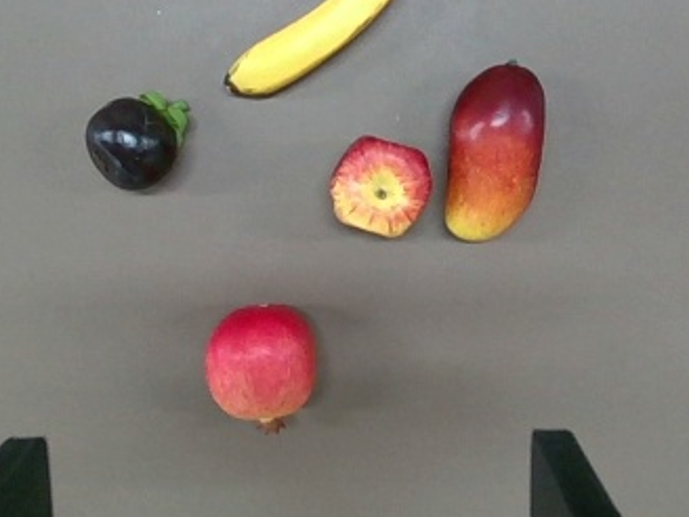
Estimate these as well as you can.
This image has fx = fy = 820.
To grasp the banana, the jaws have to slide left.
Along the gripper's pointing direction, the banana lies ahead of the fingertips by 15.3 in.
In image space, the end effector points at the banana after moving up.
